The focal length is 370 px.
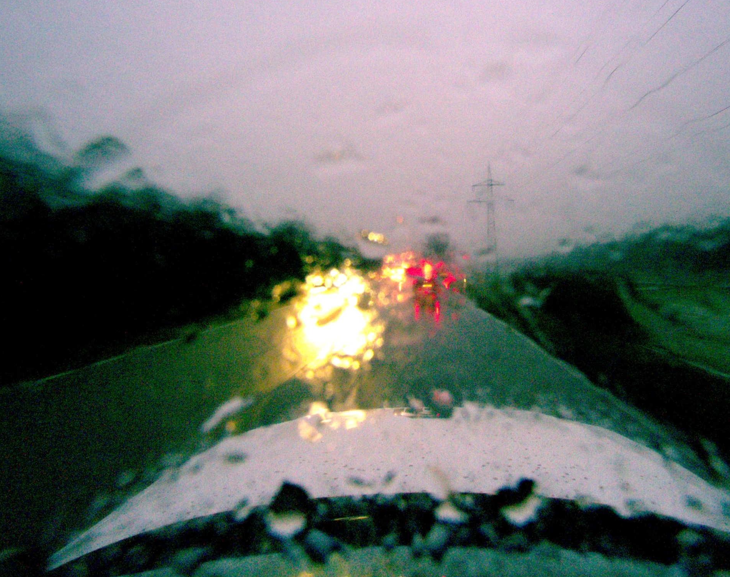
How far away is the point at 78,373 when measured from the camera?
22.0ft

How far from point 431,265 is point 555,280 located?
703cm

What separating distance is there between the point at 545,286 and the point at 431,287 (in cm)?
646

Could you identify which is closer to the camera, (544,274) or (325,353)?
(325,353)

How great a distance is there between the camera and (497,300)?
15.5 metres

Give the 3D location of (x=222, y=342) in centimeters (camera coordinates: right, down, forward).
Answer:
(-298, 112, 864)

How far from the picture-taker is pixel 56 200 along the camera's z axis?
12.2 metres

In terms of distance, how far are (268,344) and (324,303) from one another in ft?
29.4

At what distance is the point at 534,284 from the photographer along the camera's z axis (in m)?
17.1

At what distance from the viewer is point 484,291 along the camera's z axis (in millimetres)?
19688

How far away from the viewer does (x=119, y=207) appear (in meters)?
15.1

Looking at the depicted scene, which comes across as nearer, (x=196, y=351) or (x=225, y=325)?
(x=196, y=351)

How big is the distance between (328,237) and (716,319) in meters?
41.8

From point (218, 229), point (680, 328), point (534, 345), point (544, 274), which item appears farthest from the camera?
point (680, 328)

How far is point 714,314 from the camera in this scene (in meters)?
29.2

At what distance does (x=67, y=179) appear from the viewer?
522 inches

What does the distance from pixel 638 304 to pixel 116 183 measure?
748 inches

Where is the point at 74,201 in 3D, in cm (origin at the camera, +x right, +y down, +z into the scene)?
(-909, -279, 1321)

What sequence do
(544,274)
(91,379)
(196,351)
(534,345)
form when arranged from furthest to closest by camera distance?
1. (544,274)
2. (196,351)
3. (534,345)
4. (91,379)

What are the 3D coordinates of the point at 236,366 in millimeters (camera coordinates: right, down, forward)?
(-2035, 1237, 6565)

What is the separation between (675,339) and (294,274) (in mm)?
27285

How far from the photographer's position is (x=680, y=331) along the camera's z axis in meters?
22.9

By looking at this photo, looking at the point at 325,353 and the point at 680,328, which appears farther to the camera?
the point at 680,328
